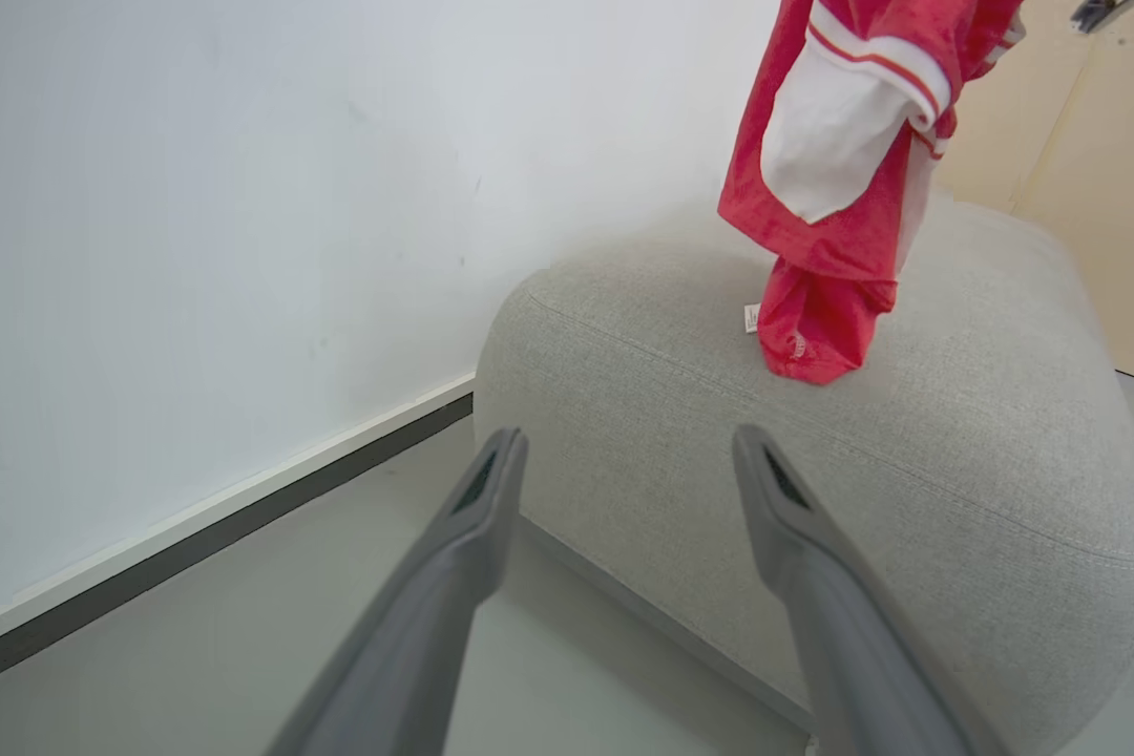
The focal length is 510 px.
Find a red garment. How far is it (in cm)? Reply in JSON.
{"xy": [872, 61], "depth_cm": 26.5}
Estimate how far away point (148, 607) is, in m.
0.49
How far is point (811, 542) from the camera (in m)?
0.08
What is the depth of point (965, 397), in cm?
35.5
